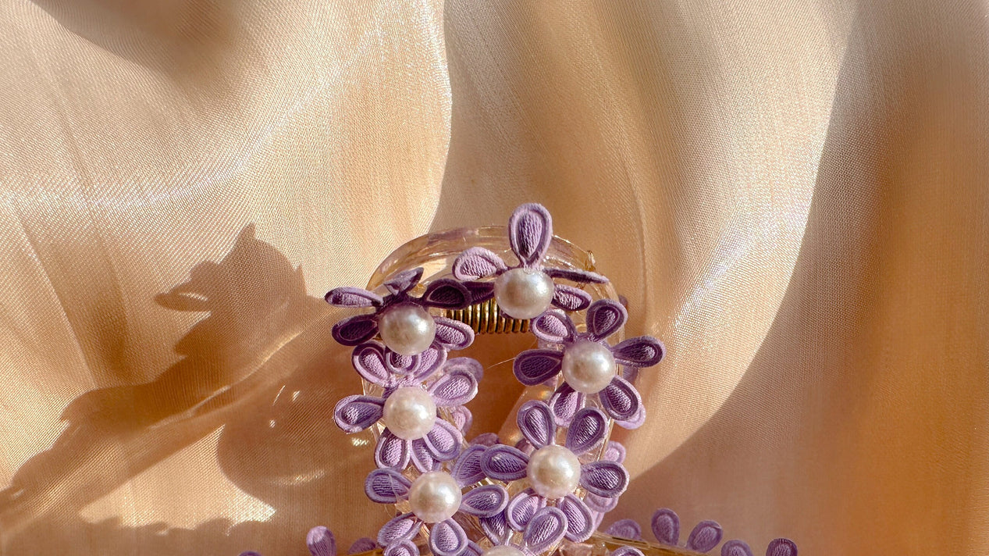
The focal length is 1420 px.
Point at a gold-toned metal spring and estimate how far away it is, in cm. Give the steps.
Pixel: (488, 318)
Endpoints: (447, 311), (531, 327)
Size in the image = sqrt((531 - 447)^2 + (327 - 311)^2) = 86 px
True size: about 1.1 cm
Depth = focal length * true size / size in the image = 1420 * 1.1 / 86 = 18.2 cm
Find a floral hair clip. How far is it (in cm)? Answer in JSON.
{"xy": [503, 529], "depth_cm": 17.7}
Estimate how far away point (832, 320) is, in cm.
20.2
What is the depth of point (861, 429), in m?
0.20
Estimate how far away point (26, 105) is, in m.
0.19
